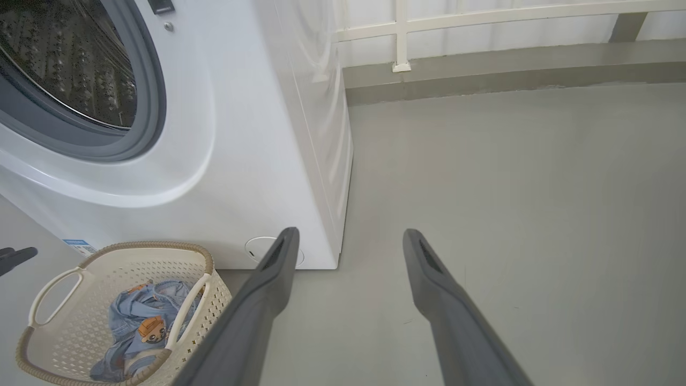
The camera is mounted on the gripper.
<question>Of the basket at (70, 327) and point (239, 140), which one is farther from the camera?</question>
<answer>the basket at (70, 327)</answer>
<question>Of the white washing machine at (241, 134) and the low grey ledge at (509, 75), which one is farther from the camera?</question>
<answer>the low grey ledge</answer>
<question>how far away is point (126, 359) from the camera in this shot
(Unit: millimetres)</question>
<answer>389mm</answer>
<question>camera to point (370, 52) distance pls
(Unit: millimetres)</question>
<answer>987mm</answer>
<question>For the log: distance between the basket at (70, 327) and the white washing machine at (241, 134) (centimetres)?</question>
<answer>46cm</answer>
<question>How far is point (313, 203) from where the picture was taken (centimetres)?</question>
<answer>36cm</answer>
